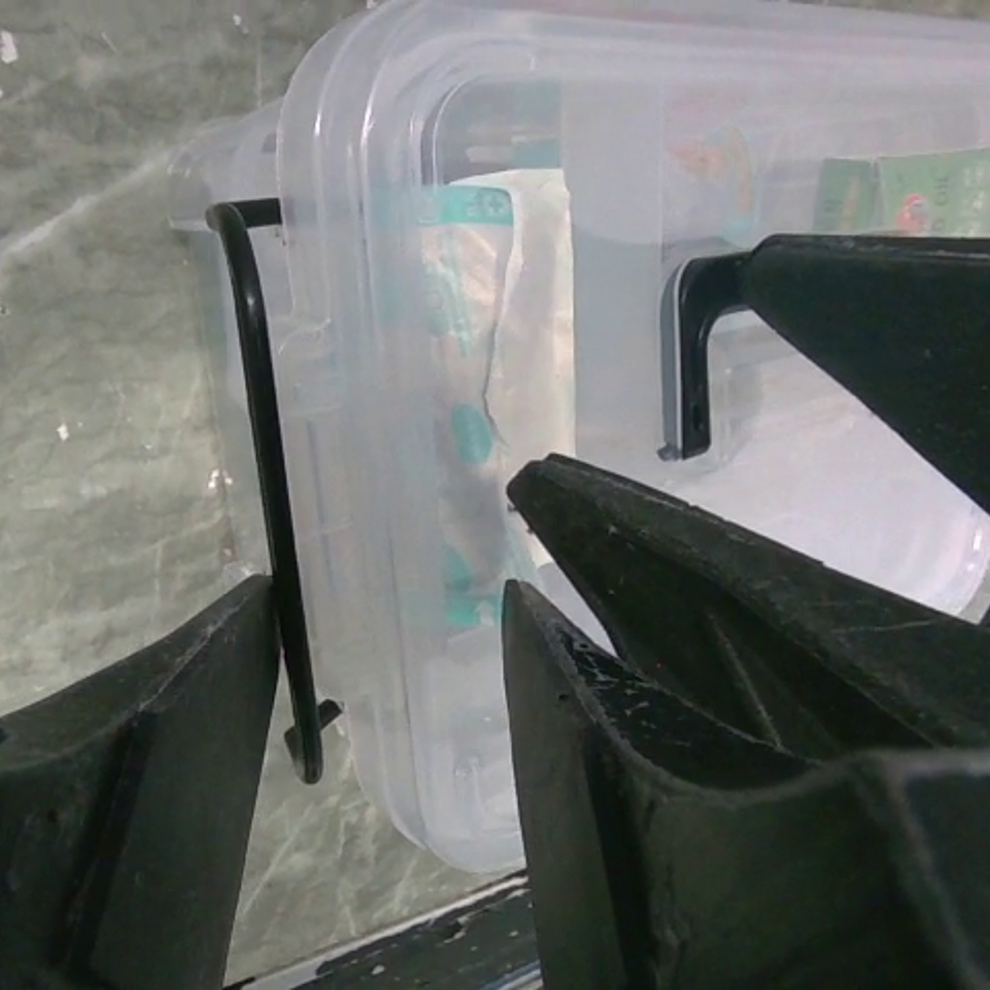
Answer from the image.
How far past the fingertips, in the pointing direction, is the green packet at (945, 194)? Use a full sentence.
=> The remaining forward travel before the fingers are even with the green packet at (945, 194) is 11 centimeters.
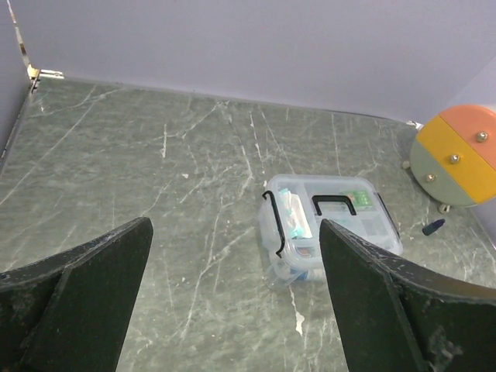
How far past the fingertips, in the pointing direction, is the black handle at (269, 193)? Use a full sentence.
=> The remaining forward travel before the fingers are even with the black handle at (269, 193) is 24 centimeters.
